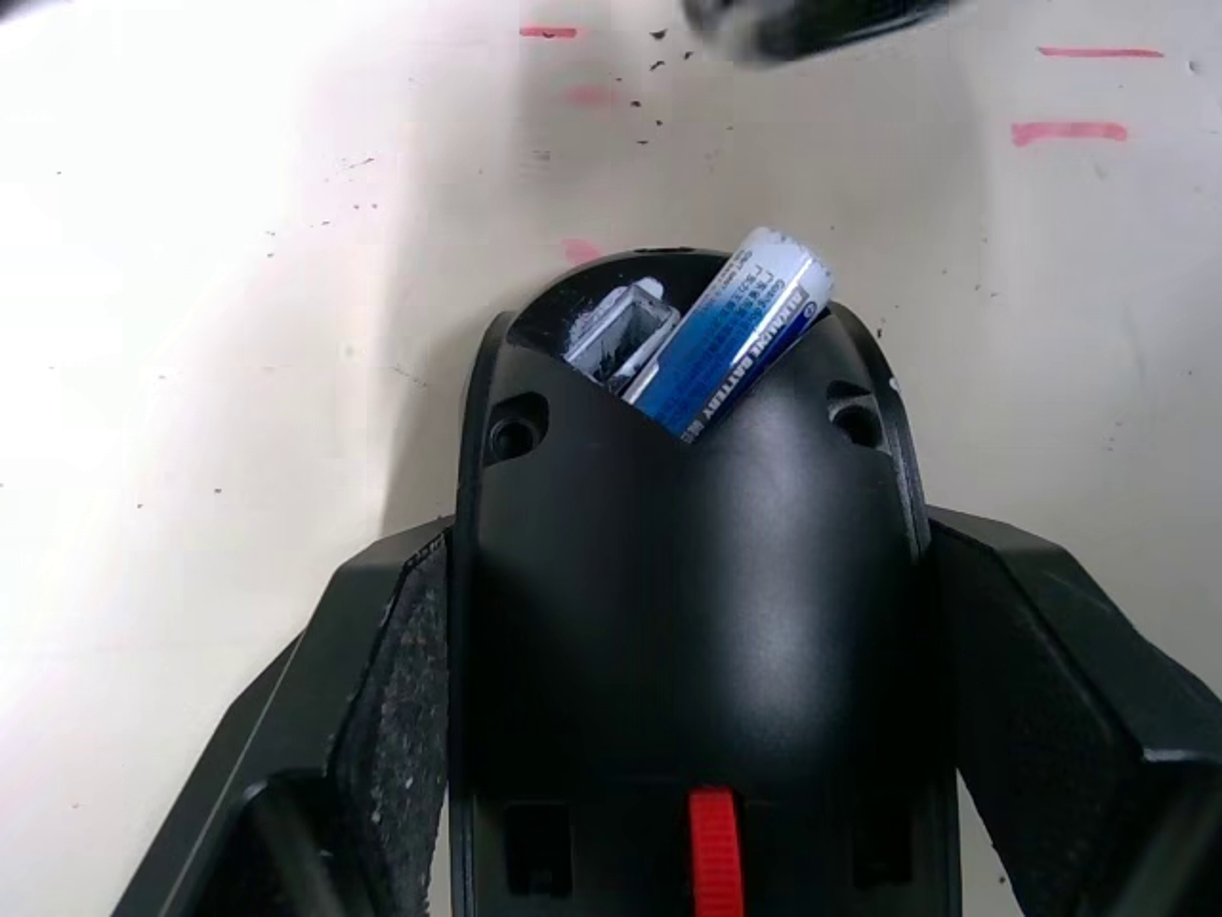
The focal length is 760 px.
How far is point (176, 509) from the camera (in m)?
0.109
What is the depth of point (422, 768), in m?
0.072
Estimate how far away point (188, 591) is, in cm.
10.5
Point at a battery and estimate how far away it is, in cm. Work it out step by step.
Location: (770, 291)
Endpoints: (694, 306), (768, 364)
Size in the image = sqrt((768 - 694)^2 + (364 - 306)^2) = 94 px
Actual size ≈ 1.2 cm
Depth = focal length * actual size / size in the image = 760 * 1.2 / 94 = 9.7 cm
